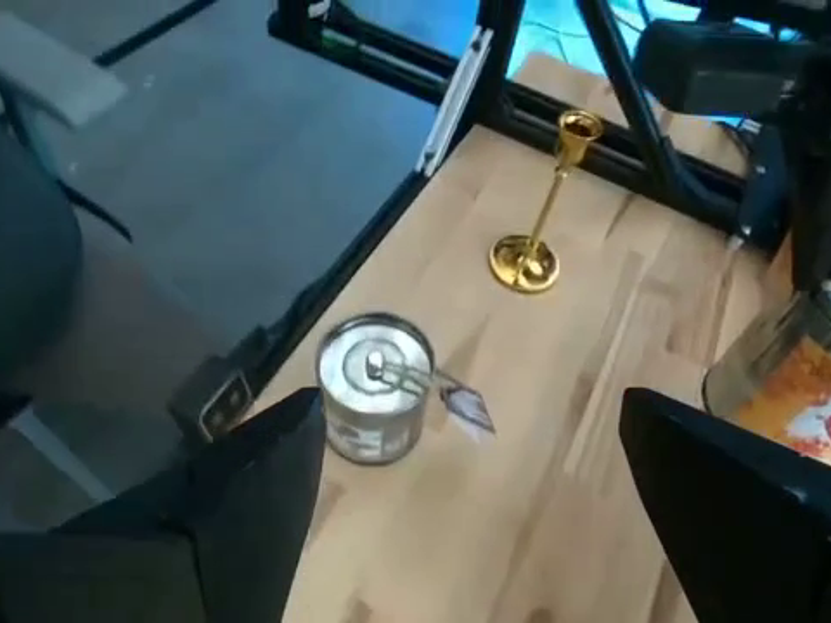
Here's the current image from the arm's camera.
Q: How far do the arm's fingertips sit from the orange label? Answer in a sentence.
A: The separation between the fingertips and the orange label measures 214mm.
